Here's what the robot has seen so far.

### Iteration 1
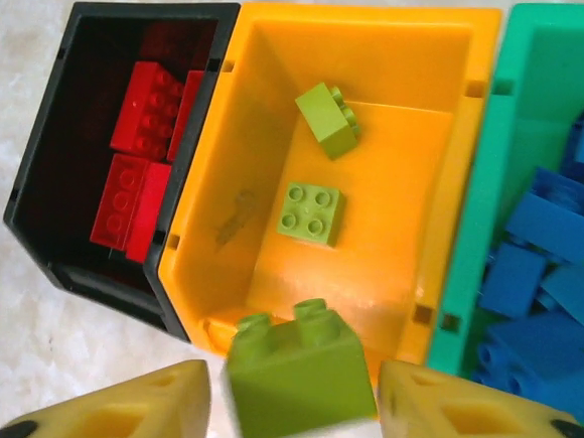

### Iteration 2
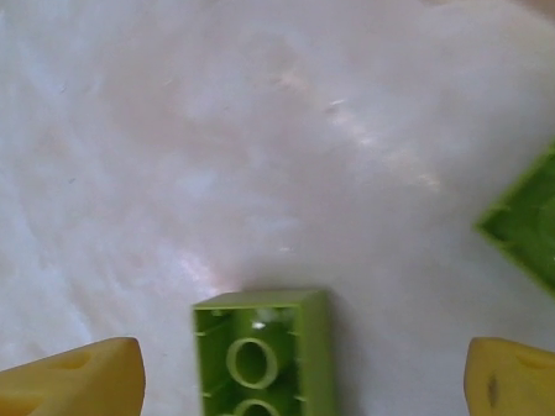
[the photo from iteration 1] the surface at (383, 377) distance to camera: 0.089 m.
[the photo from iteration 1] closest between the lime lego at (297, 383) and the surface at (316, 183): The lime lego at (297, 383).
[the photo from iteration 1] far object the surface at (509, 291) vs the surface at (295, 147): The surface at (295, 147).
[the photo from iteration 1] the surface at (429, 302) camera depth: 0.142 m.
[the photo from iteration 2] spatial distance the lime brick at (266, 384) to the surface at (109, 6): 0.137 m.
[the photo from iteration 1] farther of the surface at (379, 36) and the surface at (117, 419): The surface at (379, 36).
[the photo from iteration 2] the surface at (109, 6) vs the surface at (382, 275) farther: The surface at (109, 6).
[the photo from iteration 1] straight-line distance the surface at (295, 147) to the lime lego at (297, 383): 0.189 m.
